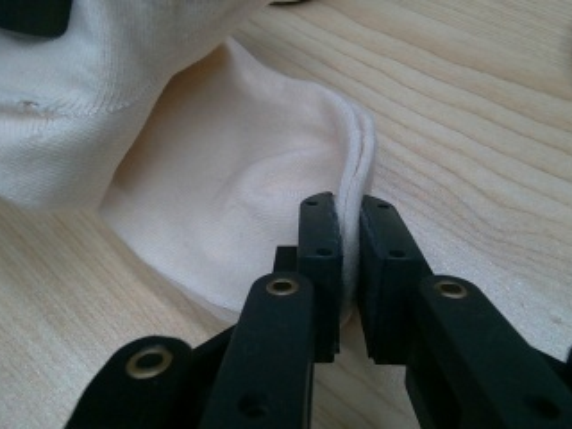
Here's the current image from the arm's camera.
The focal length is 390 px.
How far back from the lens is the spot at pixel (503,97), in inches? 5.3 in
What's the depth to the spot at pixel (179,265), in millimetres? 105 mm
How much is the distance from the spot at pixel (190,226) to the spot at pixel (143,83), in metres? 0.043 m
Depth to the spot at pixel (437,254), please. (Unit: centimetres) 11.0 cm
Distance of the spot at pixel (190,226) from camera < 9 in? yes
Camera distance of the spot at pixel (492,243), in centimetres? 10.9 cm
